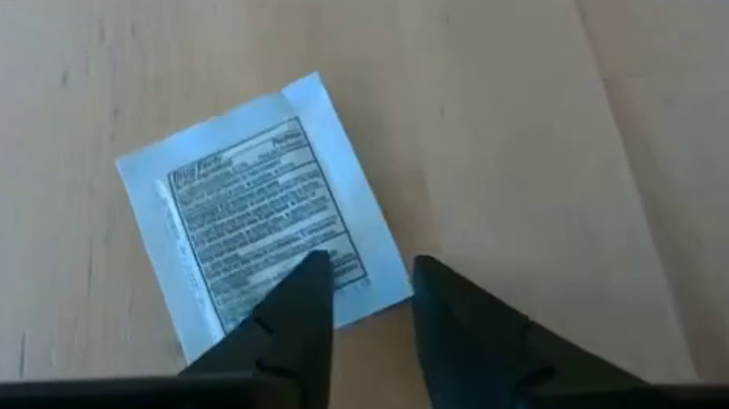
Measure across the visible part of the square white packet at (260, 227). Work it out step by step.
Real span ≈ 4.5 cm
Opposite edges: (156, 272), (367, 183)
Span in pixels = √((367 − 156)² + (272 − 183)²) = 229 px
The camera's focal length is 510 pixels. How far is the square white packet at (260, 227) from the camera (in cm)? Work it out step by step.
Distance = focal length × real span / span in pixels = 510 × 4.5 / 229 = 10.0 cm
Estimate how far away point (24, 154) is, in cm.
12.1
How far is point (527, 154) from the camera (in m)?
0.098
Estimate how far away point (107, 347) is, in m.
0.106
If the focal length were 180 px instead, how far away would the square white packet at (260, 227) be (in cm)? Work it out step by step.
Distance = focal length × real span / span in pixels = 180 × 4.5 / 229 = 3.5 cm
